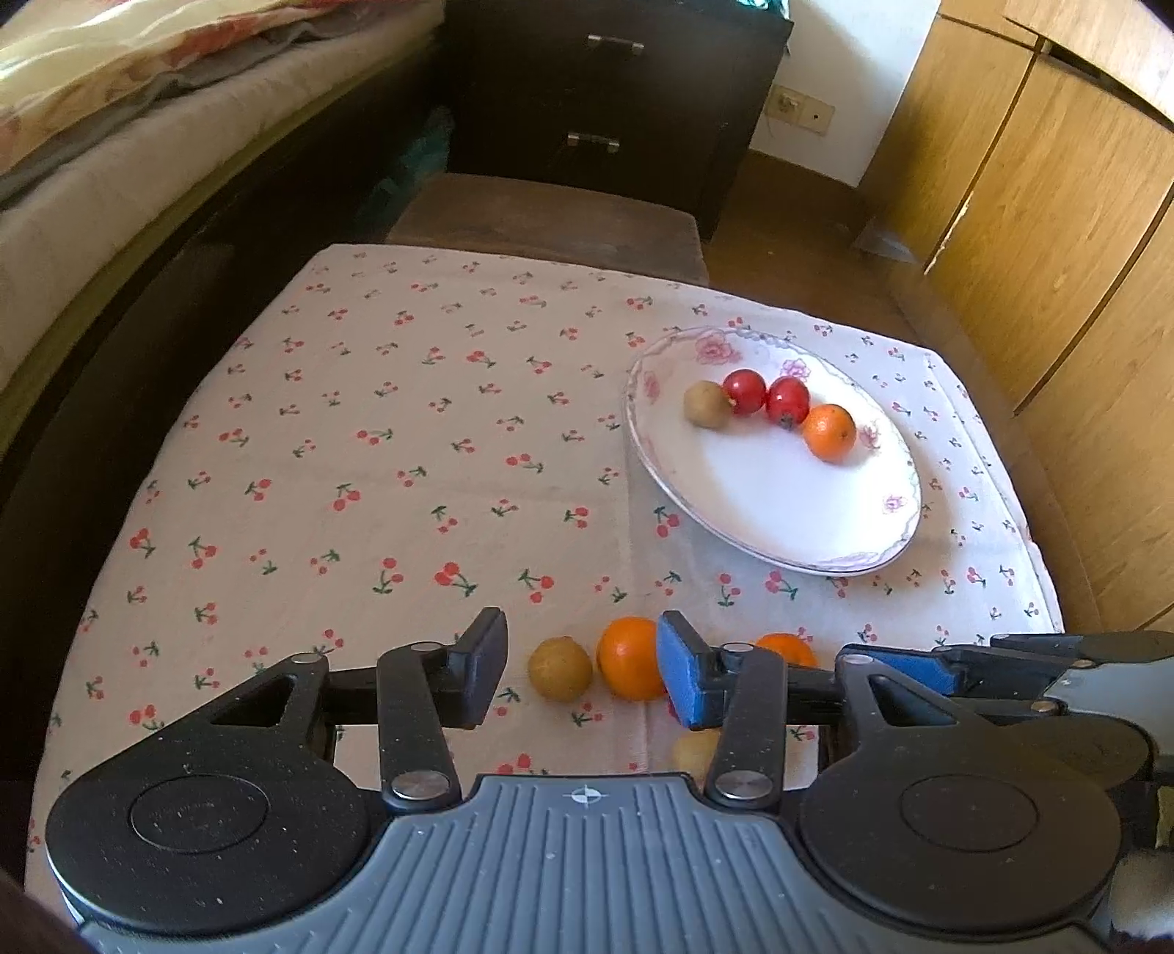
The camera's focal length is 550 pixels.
1. Width of the brown fruit greater than 0.5 inches?
A. Yes
B. No
A.
2. quick check: the brown fruit or the worktop closer to cam?
A. the worktop
B. the brown fruit
B.
3. Can you tell how far the orange is from the camera?
A. 5.3 inches
B. 8.2 inches
B.
